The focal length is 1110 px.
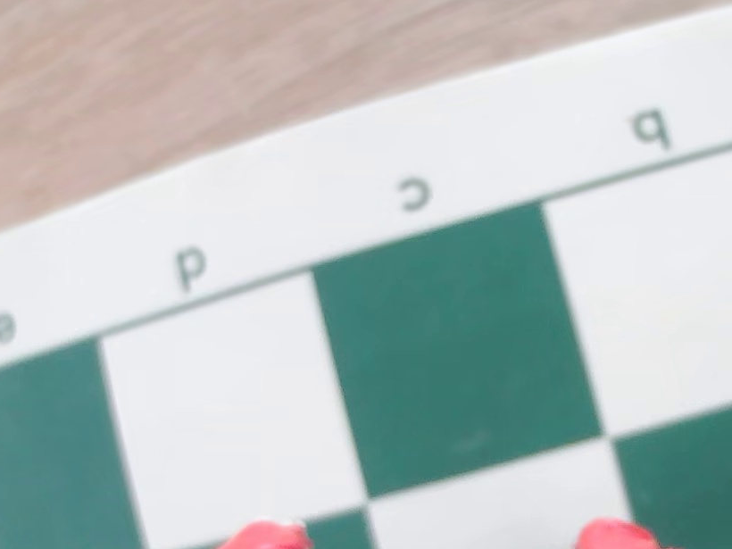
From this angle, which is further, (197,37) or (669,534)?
(197,37)

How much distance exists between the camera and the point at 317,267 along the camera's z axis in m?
0.173

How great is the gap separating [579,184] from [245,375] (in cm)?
6.0

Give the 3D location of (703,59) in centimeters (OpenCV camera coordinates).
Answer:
(5.2, -3.5, 16.5)

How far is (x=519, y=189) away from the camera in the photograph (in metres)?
0.168

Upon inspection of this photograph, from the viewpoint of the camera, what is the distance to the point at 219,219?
0.582 ft

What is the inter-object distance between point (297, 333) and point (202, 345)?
16 mm

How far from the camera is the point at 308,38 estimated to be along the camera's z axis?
0.180 meters

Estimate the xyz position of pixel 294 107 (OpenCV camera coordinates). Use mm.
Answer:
(-12, -27, 178)

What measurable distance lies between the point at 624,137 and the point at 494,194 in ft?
0.072

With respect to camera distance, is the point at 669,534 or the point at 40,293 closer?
the point at 669,534

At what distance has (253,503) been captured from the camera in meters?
0.169

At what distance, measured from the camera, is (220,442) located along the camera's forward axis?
0.172 meters

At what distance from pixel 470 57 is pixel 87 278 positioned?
7.3 cm

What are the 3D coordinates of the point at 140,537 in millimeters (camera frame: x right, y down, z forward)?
(-37, 42, 172)

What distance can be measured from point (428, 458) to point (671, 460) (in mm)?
36

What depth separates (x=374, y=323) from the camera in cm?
16.9

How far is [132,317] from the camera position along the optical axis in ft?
0.585

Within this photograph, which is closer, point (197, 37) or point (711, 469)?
point (711, 469)

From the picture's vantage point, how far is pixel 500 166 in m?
0.169

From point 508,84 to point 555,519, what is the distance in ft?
0.222
